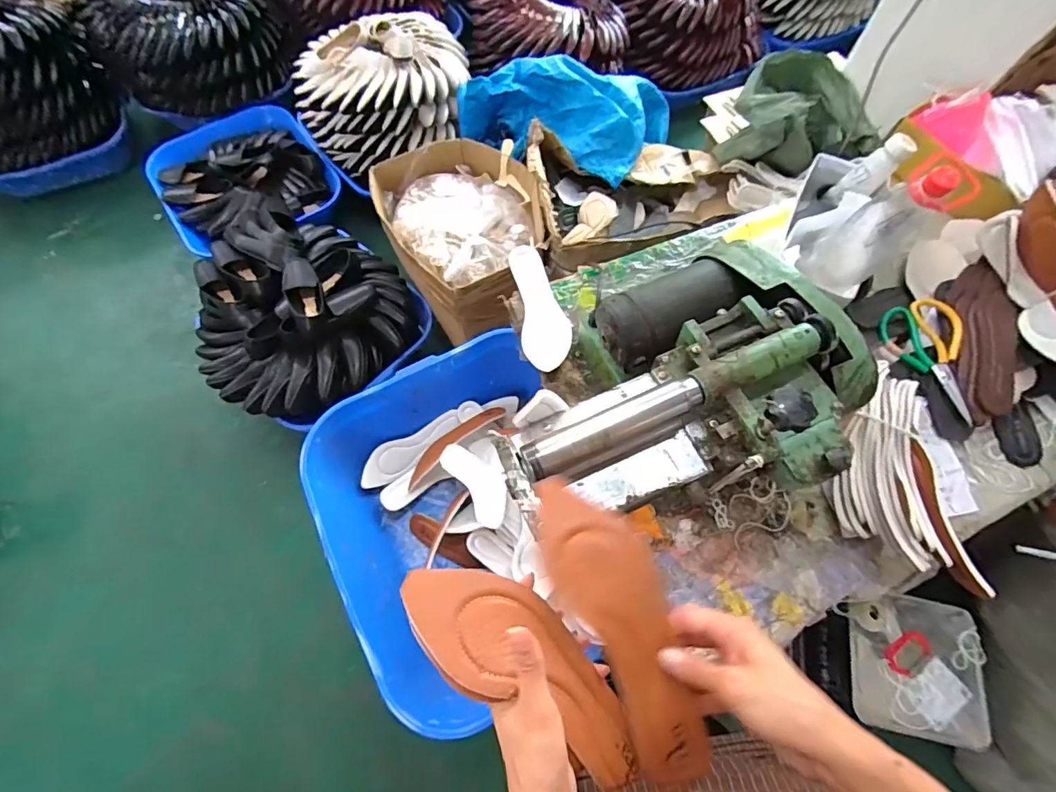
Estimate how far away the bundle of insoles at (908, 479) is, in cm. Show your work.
Edge pixels: (885, 362), (972, 593)
Physical size ≈ 32.3 cm
Apparent size = sqrt((972 - 885)^2 + (593 - 362)^2) = 247 px
Focal length ≈ 490 px
Distance = focal length * physical size / apparent size = 490 * 32.3 / 247 = 64.1 cm
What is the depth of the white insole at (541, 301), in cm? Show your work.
Edge pixels: (530, 244), (550, 372)
Physical size ≈ 21.2 cm
Apparent size = sqrt((550 - 530)^2 + (372 - 244)^2) = 130 px
Distance = focal length * physical size / apparent size = 490 * 21.2 / 130 = 79.9 cm
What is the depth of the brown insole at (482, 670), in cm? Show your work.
Edge pixels: (400, 590), (632, 746)
Physical size ≈ 20.1 cm
Apparent size = sqrt((632 - 400)^2 + (746 - 590)^2) = 280 px
Distance = focal length * physical size / apparent size = 490 * 20.1 / 280 = 35.2 cm
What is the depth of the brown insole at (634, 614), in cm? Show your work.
Edge pixels: (554, 478), (698, 778)
Physical size ≈ 25.5 cm
Apparent size = sqrt((698 - 554)^2 + (778 - 478)^2) = 333 px
Distance = focal length * physical size / apparent size = 490 * 25.5 / 333 = 37.5 cm
